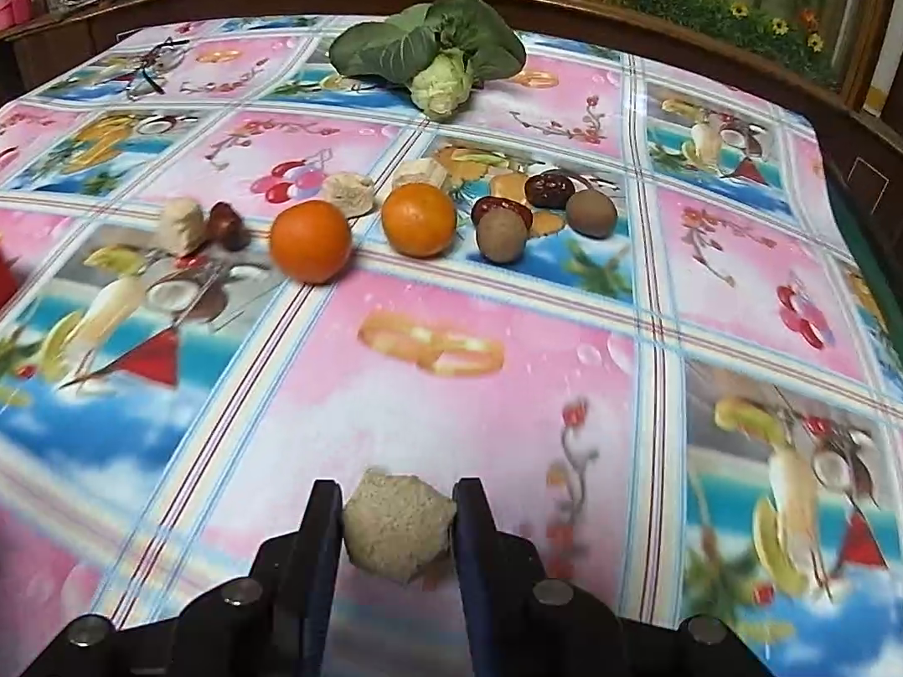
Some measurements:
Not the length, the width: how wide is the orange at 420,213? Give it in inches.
~1.1 in

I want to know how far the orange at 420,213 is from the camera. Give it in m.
~0.192 m

